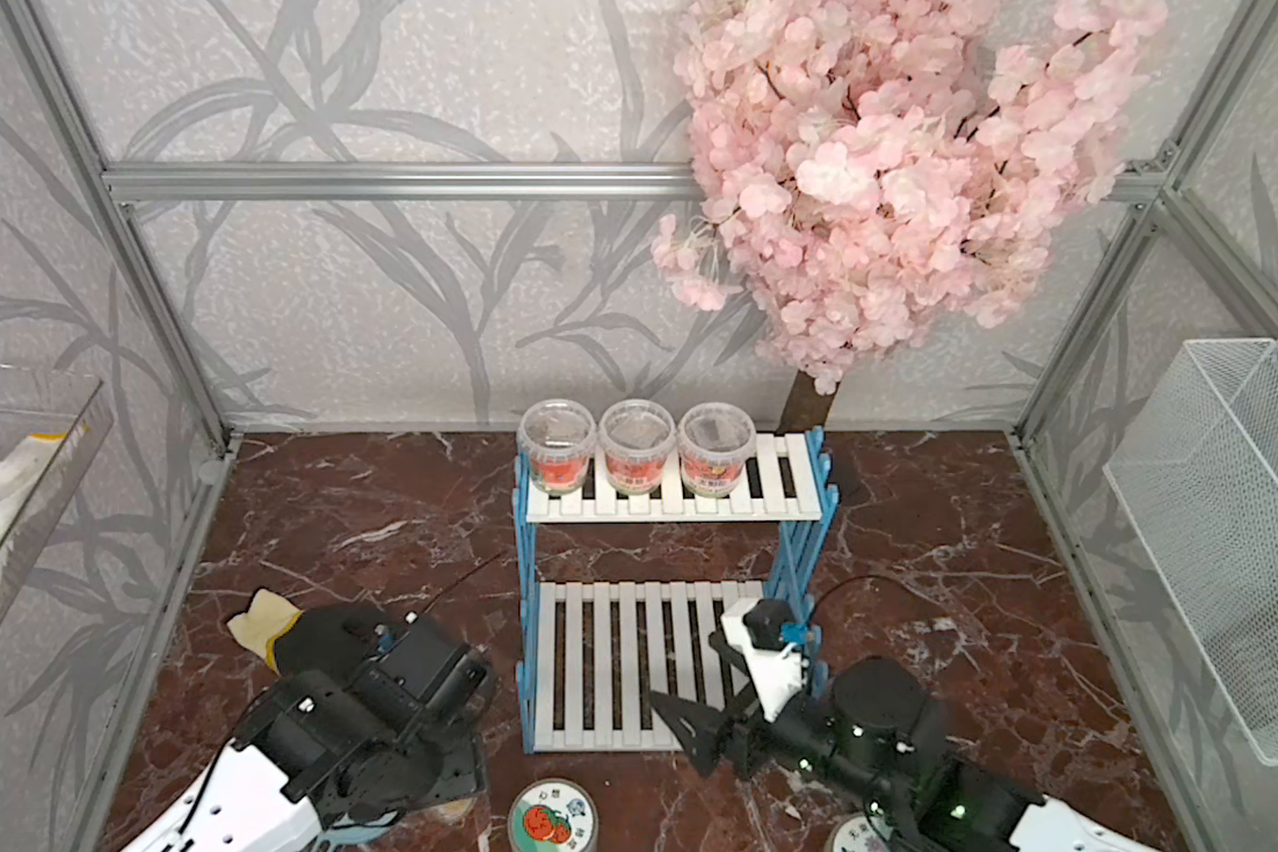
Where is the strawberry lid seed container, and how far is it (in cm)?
(553, 828), 78.9 cm
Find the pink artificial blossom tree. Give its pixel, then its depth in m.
(869, 157), 0.650 m
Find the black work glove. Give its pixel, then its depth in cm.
(267, 618), 102.0 cm
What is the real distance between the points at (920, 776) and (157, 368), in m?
1.026
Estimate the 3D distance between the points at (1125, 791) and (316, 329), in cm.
109.9
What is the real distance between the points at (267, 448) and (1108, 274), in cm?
112.8
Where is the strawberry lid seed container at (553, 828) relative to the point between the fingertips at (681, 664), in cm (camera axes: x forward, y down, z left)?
4.0, 15.9, 11.4
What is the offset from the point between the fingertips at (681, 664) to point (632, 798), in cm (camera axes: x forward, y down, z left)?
14.6, 16.8, 3.5
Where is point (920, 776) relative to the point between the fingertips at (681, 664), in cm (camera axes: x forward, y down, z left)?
-17.5, 4.2, -14.1
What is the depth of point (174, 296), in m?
1.085
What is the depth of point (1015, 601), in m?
1.049
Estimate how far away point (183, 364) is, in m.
1.136
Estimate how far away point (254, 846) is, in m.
0.466
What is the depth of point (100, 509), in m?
1.002
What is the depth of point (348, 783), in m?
0.496
